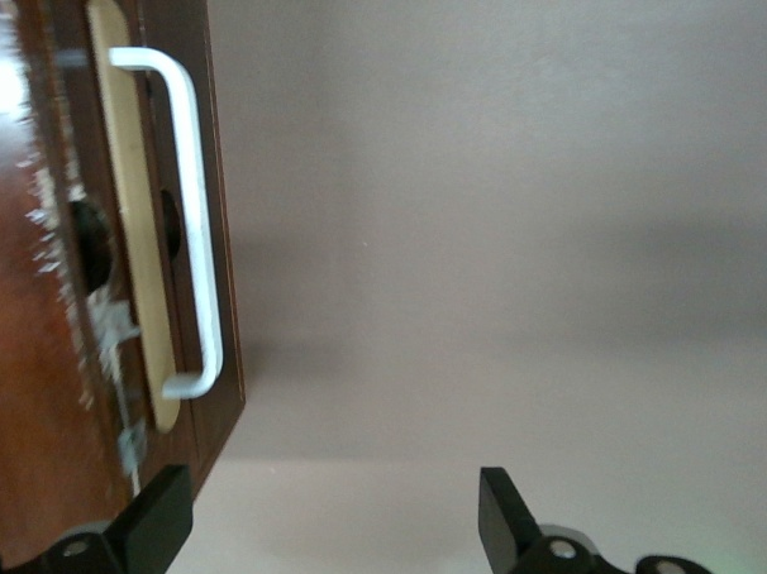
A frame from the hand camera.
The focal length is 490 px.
Input: Estimate the gripper-frame move that brings the fingertips to the handle.
Output: 9.4 cm to the left, 16.7 cm up and 6.2 cm forward
